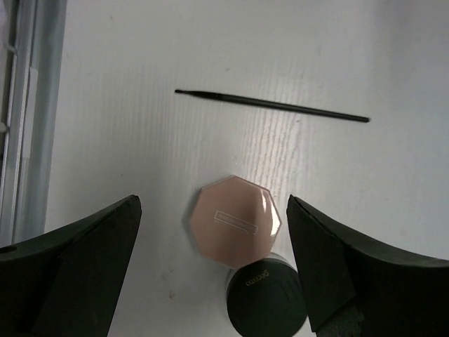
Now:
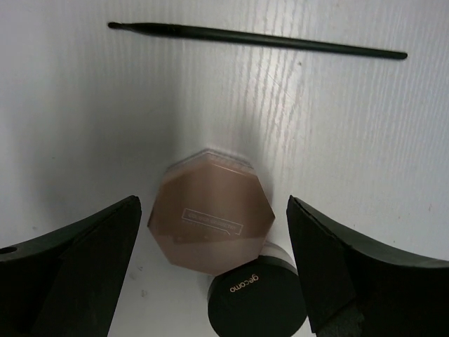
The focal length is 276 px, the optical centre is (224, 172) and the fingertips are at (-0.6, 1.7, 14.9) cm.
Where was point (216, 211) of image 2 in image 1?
[238, 214]
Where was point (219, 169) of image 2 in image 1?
[243, 183]
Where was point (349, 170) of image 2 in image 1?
[336, 198]
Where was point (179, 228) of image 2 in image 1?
[211, 226]
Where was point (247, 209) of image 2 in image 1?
[261, 214]
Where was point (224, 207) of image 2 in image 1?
[244, 211]
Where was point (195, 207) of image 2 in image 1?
[224, 210]
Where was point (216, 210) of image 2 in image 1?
[238, 214]
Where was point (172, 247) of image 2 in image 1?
[204, 241]
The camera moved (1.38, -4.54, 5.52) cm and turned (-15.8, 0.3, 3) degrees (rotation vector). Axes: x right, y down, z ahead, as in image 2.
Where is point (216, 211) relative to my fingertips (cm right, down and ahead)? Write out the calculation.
Match in image 1: (238, 214)
Lens distortion: small
Corrected for the turn = (238, 214) rotated by (15.8, -0.3, -3) degrees = (237, 137)
Disparity in y = 137 - 211 = -74 px
Pixels from centre = 137 - 172 = -35 px
Depth = (focal length × move down - pixels from centre × move ahead) / disparity = (276 × (-4.54) - (-35) × 5.52) / (-74) = (-1253.04 - (-193.2)) / (-74) = -1059.84 / (-74) = 14.3 cm
Right of the camera = (x - centre x) × depth / focal length = (216 - 224) × 14.3 / 276 = -0.4 cm
Down from the camera = (y - centre y) × depth / focal length = (211 - 172) × 14.3 / 276 = 2.0 cm
Offset = (right, down, depth) - fingertips = (-0.4, 2.0, 14.3) - (-0.6, 1.7, 14.9) = (0.2, 0.3, -0.6) cm
Would closing now pinch that exact spot? yes
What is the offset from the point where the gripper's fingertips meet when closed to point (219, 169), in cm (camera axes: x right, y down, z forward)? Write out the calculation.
Match in image 1: (243, 183)
Lens distortion: small
Corrected for the turn = (243, 183) rotated by (15.8, -0.3, -3) degrees = (241, 105)
Disparity in y = 105 - 169 = -64 px
Pixels from centre = 105 - 172 = -67 px
Depth = (focal length × move down - pixels from centre × move ahead) / disparity = (276 × (-4.54) - (-67) × 5.52) / (-64) = (-1253.04 - (-369.84)) / (-64) = -883.2 / (-64) = 13.8 cm
Right of the camera = (x - centre x) × depth / focal length = (219 - 224) × 13.8 / 276 = -0.2 cm
Down from the camera = (y - centre y) × depth / focal length = (169 - 172) × 13.8 / 276 = -0.2 cm
Offset = (right, down, depth) - fingertips = (-0.2, -0.2, 13.8) - (-0.6, 1.7, 14.9) = (0.4, -1.9, -1.1) cm
Would closing now pinch that exact spot? no
